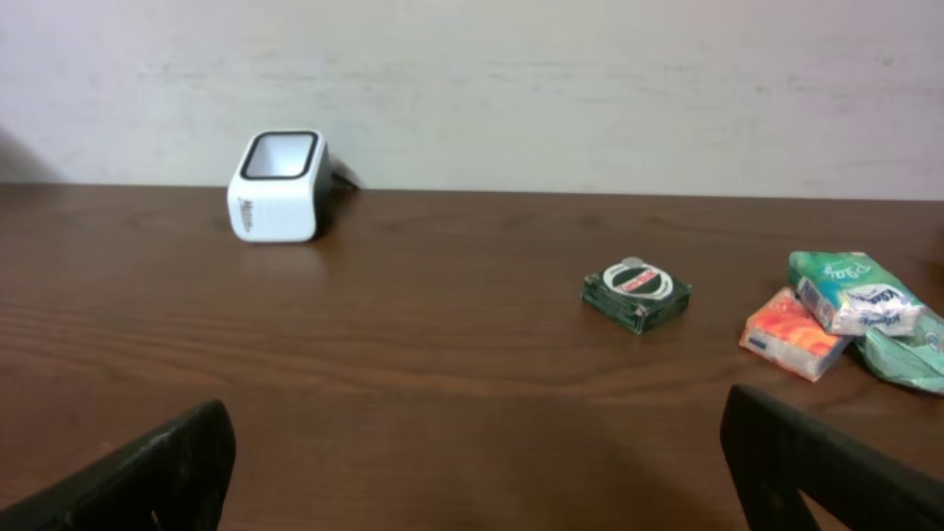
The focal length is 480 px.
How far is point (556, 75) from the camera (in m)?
0.55
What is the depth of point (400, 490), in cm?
26.4
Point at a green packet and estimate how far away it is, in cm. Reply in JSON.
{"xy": [903, 359], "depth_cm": 31.6}
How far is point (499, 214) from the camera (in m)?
0.57
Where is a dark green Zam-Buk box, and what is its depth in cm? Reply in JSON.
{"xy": [634, 292], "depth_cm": 38.4}
